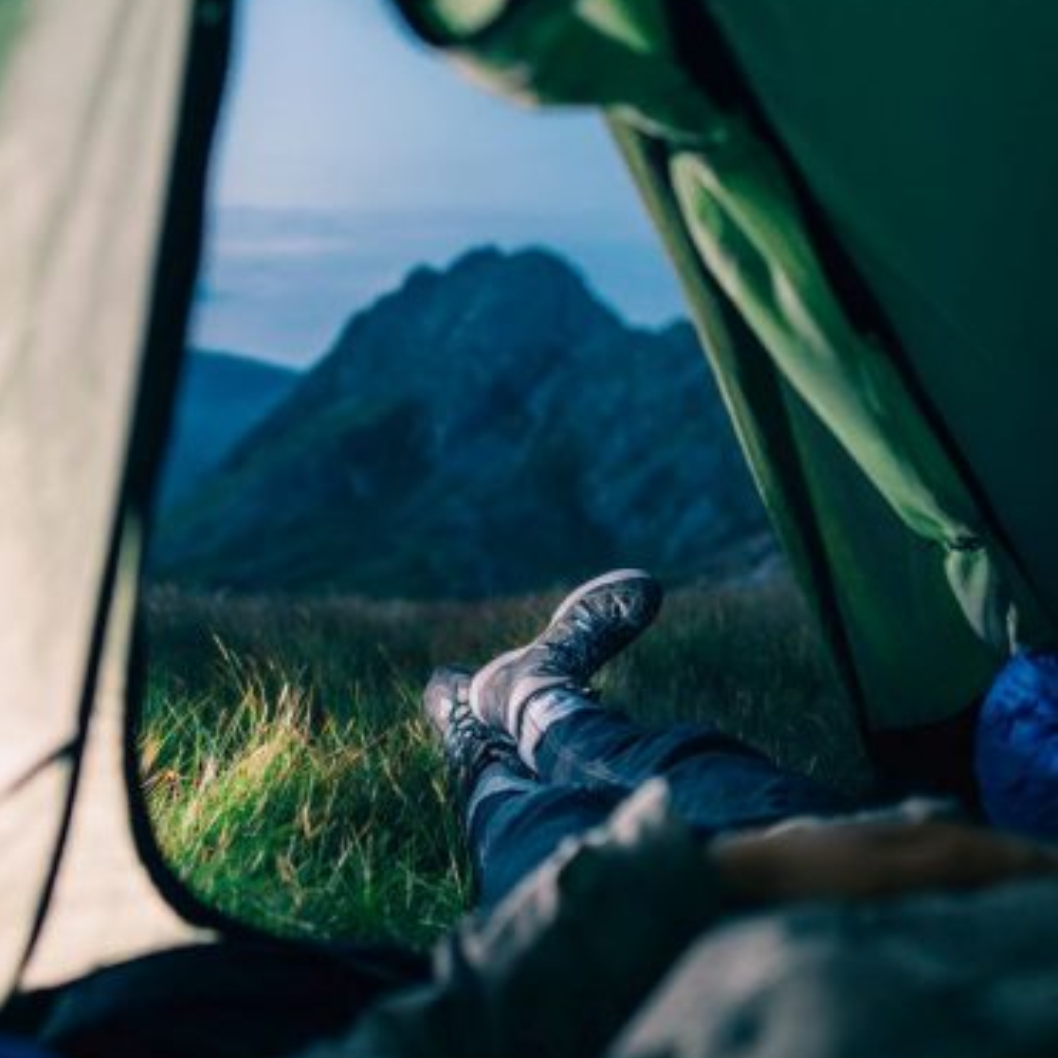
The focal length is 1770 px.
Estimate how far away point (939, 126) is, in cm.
144.0
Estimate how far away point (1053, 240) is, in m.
1.494
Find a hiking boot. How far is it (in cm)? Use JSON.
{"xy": [567, 647], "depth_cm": 212.2}
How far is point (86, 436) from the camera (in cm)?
135.1
